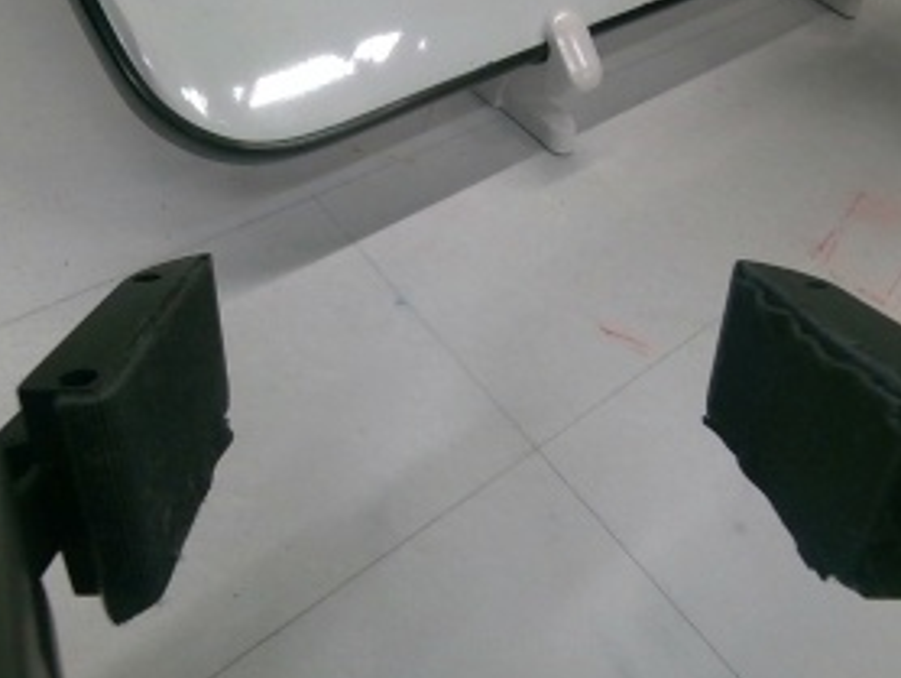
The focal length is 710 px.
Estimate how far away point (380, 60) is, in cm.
16.9
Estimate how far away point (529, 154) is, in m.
0.22
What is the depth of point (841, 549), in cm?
8.1
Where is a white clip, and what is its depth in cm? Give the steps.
Location: (529, 92)
Edge pixels: (518, 125), (596, 51)
Size in the image = √((596 - 518)² + (125 - 51)²) = 108 px
Physical size ≈ 3.3 cm
Depth = focal length · physical size / size in the image = 710 · 3.3 / 108 = 21.7 cm
